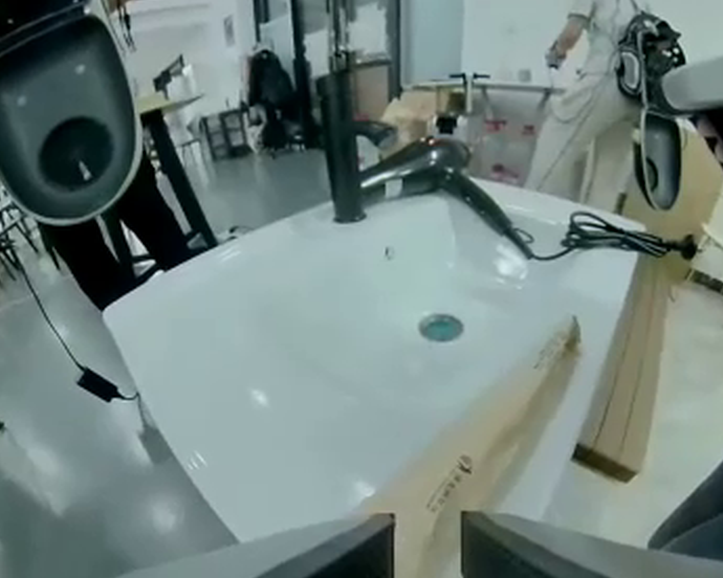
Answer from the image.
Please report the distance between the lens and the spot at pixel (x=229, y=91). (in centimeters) 440.9 centimeters
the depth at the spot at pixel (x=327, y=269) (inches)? 14.9 inches
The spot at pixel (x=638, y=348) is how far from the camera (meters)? 0.965 meters
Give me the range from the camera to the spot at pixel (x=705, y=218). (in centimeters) 122.7 centimeters
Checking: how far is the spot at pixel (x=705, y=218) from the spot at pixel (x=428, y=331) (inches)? 84.1 inches
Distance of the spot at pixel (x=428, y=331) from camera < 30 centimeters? no
